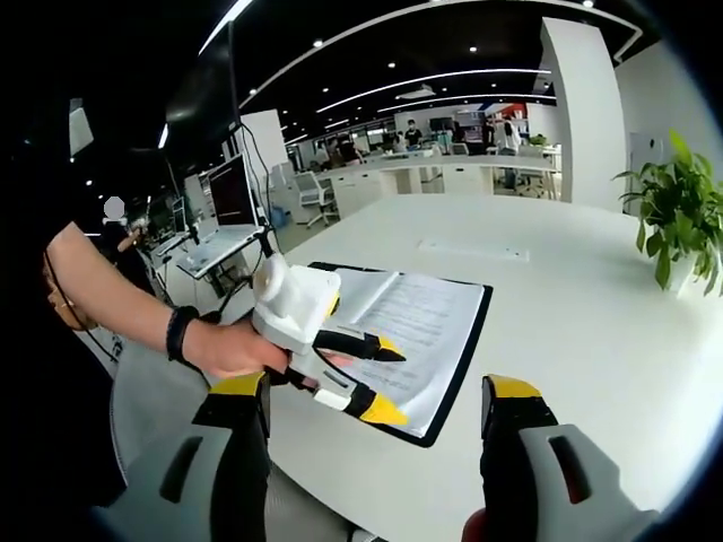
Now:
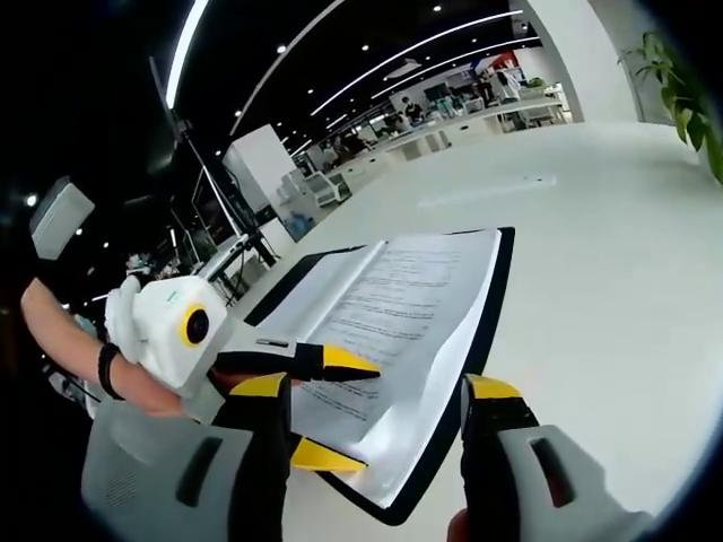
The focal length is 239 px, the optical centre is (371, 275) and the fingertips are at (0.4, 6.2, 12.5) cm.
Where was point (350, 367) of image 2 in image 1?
[395, 352]
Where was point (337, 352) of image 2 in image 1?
[386, 341]
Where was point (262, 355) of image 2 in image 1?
[344, 336]
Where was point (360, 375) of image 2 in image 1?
[396, 359]
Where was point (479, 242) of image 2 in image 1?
[470, 292]
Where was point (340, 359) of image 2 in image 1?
[389, 346]
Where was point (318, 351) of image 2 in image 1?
[375, 339]
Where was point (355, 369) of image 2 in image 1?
[396, 354]
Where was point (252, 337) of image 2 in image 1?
[334, 322]
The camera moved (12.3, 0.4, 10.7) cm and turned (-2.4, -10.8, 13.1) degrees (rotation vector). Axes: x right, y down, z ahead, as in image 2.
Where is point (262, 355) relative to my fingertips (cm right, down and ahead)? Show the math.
In image 1: (344, 336)
Lens distortion: too large to triangulate
Depth by eye ≈ 16.0 cm
Right of the camera ≈ -8.2 cm
Down from the camera ≈ 6.0 cm
Offset = (right, down, depth) − fingertips = (-8.2, 6.0, 16.0) − (0.4, 6.2, 12.5) = (-8.6, -0.2, 3.5) cm
Between the fingers? no
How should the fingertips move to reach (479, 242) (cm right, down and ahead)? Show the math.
In image 1: (470, 292)
Lens distortion: small
Without the rotation = (470, 292) rotated by (2.4, 10.8, -13.1) degrees = (528, 252)
Disparity in x = 528 − 479 = 49 px
Pixels from centre = 528 − 371 = 157 px
Depth = (focal length × move right − pixels from centre × move ahead) ÷ disparity = (239 × 12.3 − 157 × 10.7) ÷ 49 = (2939.7 − 1679.9) ÷ 49 = 1259.8 ÷ 49 = 25.7 cm
Right of the camera ≈ 12.6 cm
Down from the camera ≈ -3.9 cm
Offset = (right, down, depth) − fingertips = (12.6, -3.9, 25.7) − (0.4, 6.2, 12.5) = (12.2, -10.1, 13.2) cm
Between the fingers? no
